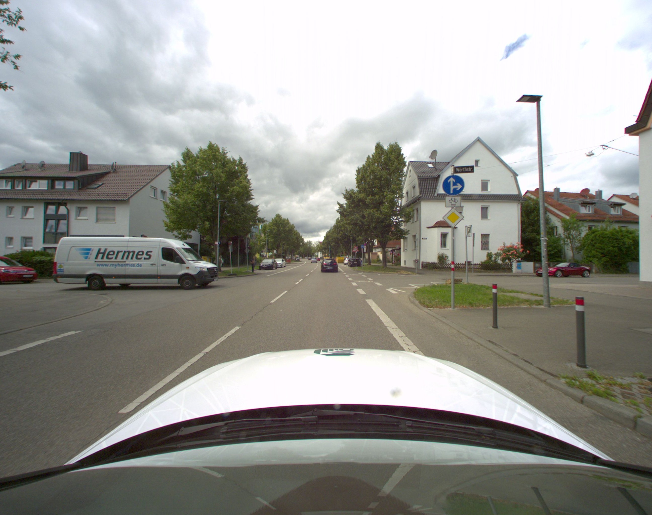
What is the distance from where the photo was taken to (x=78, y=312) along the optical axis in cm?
699

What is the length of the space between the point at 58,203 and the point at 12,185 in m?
5.29

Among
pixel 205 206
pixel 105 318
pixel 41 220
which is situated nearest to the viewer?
pixel 105 318

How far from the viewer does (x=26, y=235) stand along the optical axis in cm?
2217

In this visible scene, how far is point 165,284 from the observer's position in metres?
12.1

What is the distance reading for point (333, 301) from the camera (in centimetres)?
845

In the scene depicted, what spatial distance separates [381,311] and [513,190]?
1108 inches

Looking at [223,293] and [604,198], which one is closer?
[223,293]

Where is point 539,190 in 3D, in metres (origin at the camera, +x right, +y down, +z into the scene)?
(6.07, -1.88, 7.08)

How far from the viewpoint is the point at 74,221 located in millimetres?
22109

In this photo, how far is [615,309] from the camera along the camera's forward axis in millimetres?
6288

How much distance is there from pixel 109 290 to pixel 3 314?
19.1 feet

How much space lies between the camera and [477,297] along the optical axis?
8.46 m

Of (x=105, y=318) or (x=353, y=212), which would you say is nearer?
(x=105, y=318)

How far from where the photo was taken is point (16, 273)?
48.8 feet

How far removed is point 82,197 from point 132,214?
407 centimetres

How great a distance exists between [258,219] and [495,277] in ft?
64.2

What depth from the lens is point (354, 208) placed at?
1160 inches

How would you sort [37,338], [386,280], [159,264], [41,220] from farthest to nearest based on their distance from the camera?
[41,220]
[386,280]
[159,264]
[37,338]

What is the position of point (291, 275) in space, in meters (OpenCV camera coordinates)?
(-3.32, 1.65, 20.79)

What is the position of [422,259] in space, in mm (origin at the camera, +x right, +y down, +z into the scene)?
(9972, 375, 26433)

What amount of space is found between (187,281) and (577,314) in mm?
14416

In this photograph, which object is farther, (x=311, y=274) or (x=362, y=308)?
(x=311, y=274)
